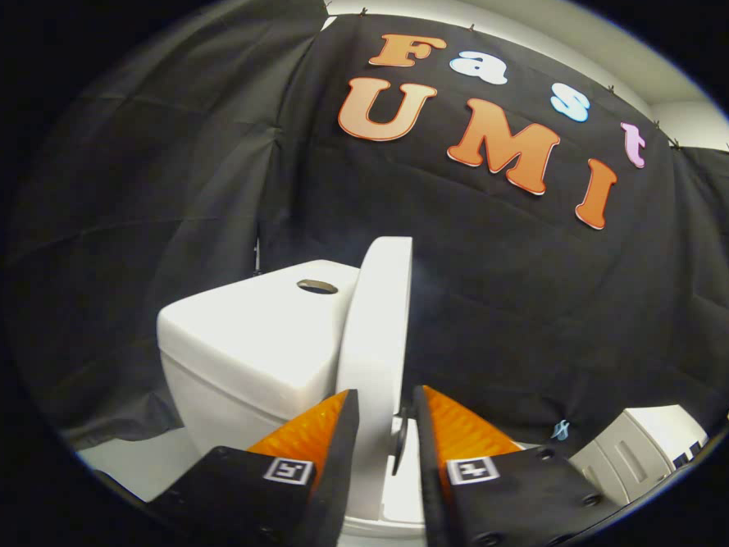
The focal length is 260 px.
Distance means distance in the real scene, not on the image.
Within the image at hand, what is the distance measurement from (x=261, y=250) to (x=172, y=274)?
45.2 centimetres

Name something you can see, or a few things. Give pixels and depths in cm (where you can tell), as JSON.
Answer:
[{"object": "matching glossy white tank", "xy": [245, 340]}, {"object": "booth wall", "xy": [499, 307], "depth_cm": 97.0}, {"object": "plain white toilet lid", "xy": [378, 323]}]

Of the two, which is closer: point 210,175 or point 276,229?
point 210,175

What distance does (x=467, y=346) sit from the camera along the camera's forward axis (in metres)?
1.034

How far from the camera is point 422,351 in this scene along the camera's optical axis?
1093mm

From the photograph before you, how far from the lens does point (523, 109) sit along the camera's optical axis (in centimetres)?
75.5

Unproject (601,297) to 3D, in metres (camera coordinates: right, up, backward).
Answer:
(1.061, -0.118, -0.826)

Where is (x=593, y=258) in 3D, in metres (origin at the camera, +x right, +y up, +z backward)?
(0.973, 0.082, -0.814)

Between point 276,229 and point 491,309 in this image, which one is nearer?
point 491,309

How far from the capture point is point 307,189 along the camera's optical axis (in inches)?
43.10

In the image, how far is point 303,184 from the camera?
108.9cm

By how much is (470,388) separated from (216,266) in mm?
1297

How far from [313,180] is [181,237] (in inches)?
24.37

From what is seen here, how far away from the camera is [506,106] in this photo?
773mm

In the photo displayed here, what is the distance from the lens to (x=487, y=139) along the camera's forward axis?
83.7 cm

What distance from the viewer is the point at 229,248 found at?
3.297 feet

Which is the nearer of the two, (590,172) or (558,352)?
(590,172)

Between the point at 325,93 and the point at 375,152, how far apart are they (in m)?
0.486
